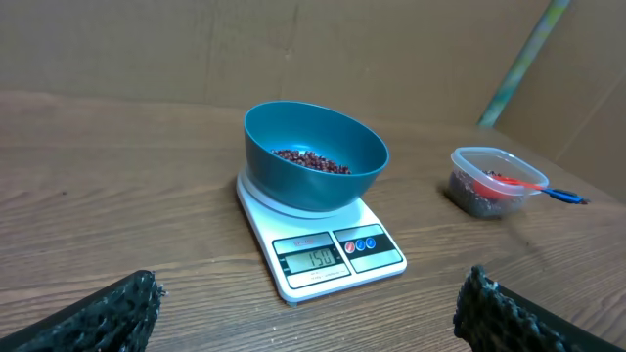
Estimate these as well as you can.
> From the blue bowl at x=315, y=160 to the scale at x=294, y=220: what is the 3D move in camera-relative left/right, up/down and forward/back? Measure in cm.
2.3 cm to the left, 6.9 cm down, 8.1 cm back.
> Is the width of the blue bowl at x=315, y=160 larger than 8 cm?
Yes.
